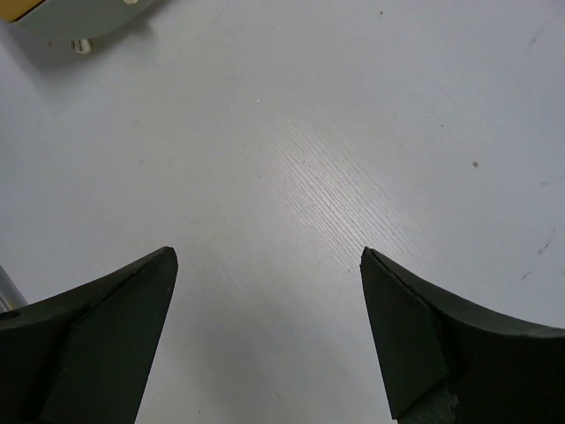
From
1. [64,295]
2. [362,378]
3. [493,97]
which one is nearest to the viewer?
[64,295]

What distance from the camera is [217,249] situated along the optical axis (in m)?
0.38

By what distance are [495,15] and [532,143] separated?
0.16 metres

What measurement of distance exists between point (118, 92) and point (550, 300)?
0.54 meters

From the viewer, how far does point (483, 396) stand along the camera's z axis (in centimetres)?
6.4

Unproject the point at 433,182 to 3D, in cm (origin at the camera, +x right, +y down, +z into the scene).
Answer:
(16.4, -3.8, 37.6)

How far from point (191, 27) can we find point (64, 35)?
0.453 feet

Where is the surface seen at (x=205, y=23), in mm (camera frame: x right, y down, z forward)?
(-95, -237, 419)

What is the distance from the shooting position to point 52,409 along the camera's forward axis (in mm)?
73

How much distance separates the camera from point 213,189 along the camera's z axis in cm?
39.2

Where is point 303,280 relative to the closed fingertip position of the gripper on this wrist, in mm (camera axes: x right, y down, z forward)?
(28, 51, 223)

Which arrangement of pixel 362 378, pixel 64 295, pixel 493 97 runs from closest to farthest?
pixel 64 295
pixel 362 378
pixel 493 97

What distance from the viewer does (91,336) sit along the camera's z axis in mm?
84

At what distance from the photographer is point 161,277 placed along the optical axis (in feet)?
0.43

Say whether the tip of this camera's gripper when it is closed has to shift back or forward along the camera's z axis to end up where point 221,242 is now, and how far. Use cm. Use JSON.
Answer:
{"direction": "forward", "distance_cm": 23.4}

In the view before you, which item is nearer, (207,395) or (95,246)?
(207,395)

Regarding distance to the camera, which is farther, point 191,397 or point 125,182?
point 125,182

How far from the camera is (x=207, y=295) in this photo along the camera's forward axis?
1.239ft

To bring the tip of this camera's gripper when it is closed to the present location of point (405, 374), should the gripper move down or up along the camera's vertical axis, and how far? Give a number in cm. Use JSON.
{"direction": "down", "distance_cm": 2.8}

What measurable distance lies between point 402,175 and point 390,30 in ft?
0.57

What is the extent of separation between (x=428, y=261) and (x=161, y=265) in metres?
0.31

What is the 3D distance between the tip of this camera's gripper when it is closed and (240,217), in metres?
0.24

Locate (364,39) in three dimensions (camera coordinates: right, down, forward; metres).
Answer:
(0.095, -0.209, 0.402)

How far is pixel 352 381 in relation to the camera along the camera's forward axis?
35.6 centimetres

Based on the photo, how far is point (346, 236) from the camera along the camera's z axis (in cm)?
37.5

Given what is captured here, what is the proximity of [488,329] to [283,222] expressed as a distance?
319 mm
